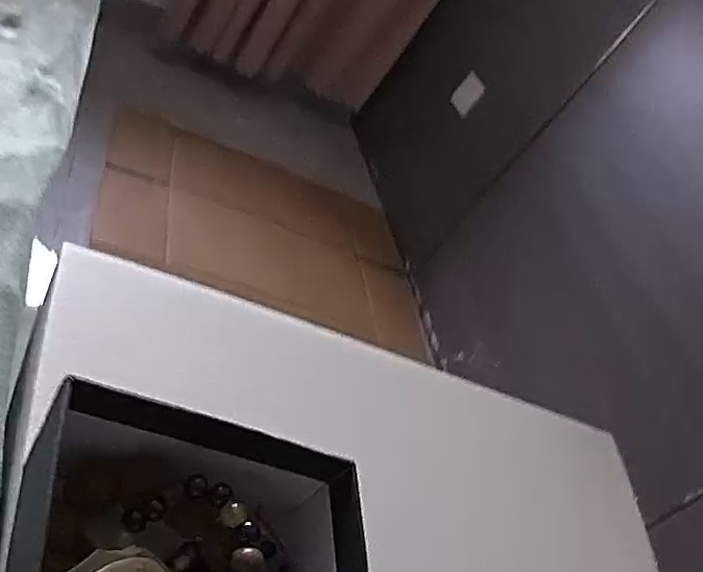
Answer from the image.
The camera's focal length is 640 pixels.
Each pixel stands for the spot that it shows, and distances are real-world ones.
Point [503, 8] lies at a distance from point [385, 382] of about 133 cm.
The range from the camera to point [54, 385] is 23 cm.
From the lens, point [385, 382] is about 36 cm away.
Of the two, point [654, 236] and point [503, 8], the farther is point [503, 8].
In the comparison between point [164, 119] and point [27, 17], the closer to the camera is point [27, 17].
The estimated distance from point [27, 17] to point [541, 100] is 102 cm.
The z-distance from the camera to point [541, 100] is 123 cm.
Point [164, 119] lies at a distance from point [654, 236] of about 100 cm.
